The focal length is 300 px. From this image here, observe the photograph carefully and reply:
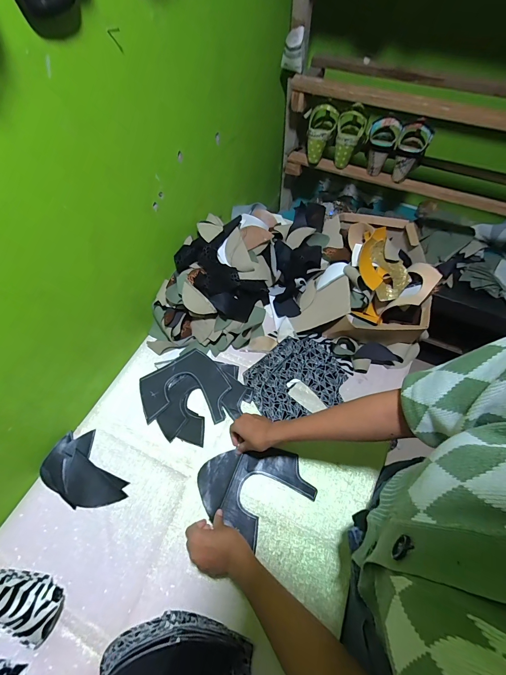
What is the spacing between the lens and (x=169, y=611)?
0.495m

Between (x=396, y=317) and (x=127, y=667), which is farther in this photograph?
(x=396, y=317)

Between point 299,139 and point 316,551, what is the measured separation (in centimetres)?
115.6

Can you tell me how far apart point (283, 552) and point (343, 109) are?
1.090 meters

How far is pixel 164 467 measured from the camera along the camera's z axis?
61.2 cm

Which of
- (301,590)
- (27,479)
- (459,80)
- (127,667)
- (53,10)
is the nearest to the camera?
(53,10)

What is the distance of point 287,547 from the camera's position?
545 mm

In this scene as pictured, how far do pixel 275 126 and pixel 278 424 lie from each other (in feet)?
3.209

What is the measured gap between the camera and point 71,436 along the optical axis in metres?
0.634

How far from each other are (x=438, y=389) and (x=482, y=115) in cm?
78.3

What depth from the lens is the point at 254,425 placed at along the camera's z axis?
0.554 meters

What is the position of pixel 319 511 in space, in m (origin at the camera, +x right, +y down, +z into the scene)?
(0.126, 0.328, 0.574)

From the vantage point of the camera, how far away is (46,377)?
0.544 meters

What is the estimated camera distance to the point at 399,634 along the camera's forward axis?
0.223 meters

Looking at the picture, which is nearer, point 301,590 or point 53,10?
point 53,10

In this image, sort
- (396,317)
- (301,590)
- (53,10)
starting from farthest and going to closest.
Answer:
(396,317)
(301,590)
(53,10)

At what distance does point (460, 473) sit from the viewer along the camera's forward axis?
0.244m

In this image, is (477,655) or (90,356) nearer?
(477,655)

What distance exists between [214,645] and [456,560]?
42.7 cm

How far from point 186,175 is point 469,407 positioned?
2.990 feet

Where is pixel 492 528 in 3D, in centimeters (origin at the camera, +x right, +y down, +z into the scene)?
(16.5, 13.2, 21.0)

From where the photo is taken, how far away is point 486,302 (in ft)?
3.203

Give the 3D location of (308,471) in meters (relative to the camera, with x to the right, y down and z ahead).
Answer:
(0.111, 0.269, 0.609)
